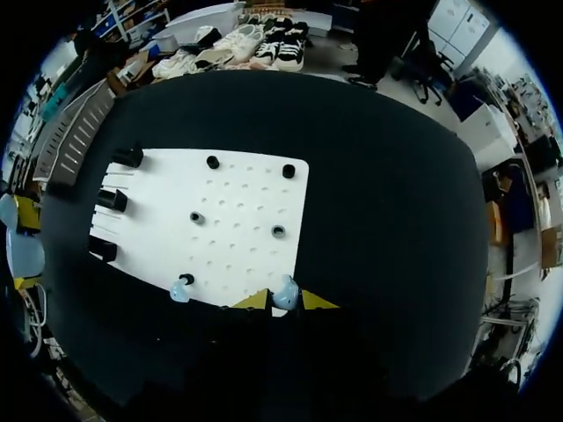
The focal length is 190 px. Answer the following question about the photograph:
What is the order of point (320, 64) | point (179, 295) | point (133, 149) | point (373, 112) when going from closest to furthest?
point (179, 295) < point (133, 149) < point (373, 112) < point (320, 64)

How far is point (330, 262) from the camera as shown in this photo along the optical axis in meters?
0.176

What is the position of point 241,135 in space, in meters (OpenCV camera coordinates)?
(-0.052, -0.102, 0.201)

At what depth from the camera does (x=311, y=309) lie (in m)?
0.090

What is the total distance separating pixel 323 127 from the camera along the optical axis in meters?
0.209

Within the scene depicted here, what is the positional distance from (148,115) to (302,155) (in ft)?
0.882

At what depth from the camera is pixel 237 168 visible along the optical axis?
0.602 feet

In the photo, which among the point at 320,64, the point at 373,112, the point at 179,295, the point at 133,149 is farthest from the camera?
the point at 320,64

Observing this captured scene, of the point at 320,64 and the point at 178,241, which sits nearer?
the point at 178,241

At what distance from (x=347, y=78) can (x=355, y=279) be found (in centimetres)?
179.2

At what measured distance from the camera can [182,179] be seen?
17.9 centimetres

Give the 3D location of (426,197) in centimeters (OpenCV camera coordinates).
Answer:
(19.1, -3.2, 19.8)

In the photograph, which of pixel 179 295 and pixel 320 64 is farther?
pixel 320 64

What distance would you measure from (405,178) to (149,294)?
344mm

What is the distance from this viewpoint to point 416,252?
18.2cm

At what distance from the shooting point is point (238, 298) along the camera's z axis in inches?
6.25

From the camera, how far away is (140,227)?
0.166 metres

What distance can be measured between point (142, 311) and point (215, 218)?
0.153 meters

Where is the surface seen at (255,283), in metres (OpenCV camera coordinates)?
(-0.027, 0.058, 0.162)

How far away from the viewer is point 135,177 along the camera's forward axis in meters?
0.178

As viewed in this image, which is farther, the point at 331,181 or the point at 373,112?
the point at 373,112

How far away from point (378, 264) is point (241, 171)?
0.175 metres

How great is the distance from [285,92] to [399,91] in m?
1.976
